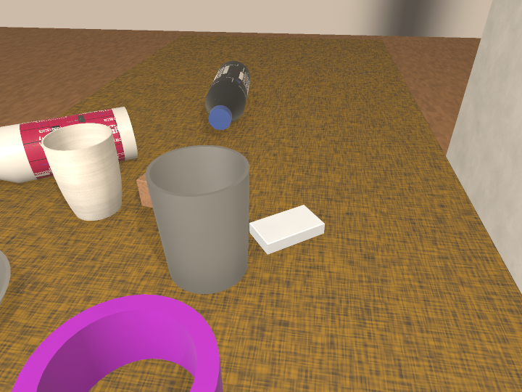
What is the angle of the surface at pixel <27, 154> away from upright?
18 degrees.
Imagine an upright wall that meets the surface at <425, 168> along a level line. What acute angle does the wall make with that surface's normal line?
0 degrees.
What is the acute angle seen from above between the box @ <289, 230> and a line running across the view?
28 degrees.
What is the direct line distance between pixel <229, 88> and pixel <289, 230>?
27.3 centimeters.
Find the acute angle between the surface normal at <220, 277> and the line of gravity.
87 degrees.
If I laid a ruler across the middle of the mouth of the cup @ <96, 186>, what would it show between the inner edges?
5.7 centimeters.
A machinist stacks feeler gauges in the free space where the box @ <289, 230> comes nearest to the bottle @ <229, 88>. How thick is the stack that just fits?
19.0 centimeters.
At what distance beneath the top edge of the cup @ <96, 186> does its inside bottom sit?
7.0 centimeters.
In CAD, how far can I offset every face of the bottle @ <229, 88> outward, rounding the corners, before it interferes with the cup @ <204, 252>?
20.6 centimeters.
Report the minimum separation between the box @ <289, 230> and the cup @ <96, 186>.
13.4 centimeters.
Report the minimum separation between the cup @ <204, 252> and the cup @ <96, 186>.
8.2 centimeters.
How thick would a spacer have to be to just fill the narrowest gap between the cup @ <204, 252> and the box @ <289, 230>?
1.5 centimeters.
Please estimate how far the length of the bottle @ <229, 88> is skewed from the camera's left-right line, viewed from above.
88 degrees.
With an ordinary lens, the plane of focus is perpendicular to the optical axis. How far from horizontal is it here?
56 degrees.
